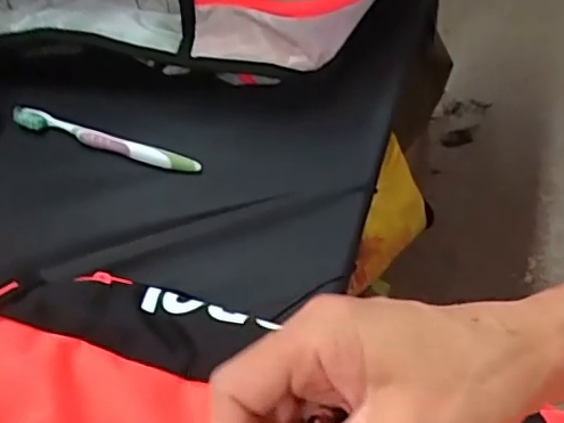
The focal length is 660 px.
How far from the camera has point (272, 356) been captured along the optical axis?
23.0cm

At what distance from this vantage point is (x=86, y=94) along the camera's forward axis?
0.618 metres

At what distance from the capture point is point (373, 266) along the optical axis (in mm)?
829

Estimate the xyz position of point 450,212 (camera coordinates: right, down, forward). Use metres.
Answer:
(0.387, 0.003, 1.499)

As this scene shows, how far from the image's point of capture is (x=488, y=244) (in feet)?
4.949

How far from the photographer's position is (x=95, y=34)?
0.568m

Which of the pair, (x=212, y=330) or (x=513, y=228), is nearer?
(x=212, y=330)

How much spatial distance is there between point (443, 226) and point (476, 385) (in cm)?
131.2

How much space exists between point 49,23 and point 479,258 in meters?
1.175

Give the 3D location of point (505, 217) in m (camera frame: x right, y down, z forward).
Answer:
(0.525, 0.013, 1.534)

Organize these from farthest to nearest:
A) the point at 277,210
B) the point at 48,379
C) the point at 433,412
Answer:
the point at 277,210, the point at 48,379, the point at 433,412

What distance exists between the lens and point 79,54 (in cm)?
58.7

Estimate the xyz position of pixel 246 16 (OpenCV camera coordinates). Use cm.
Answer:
(-2.9, -15.9, 53.5)

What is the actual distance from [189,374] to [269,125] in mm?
265

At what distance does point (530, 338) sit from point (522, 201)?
1.444 m

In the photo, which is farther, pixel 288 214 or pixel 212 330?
pixel 288 214

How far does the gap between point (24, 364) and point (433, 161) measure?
52.29 inches

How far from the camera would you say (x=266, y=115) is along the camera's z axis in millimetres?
573

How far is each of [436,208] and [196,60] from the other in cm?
105.2

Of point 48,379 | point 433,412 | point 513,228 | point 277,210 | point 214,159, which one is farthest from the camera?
point 513,228

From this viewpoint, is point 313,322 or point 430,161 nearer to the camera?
point 313,322

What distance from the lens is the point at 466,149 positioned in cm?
166.2

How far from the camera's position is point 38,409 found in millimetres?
339
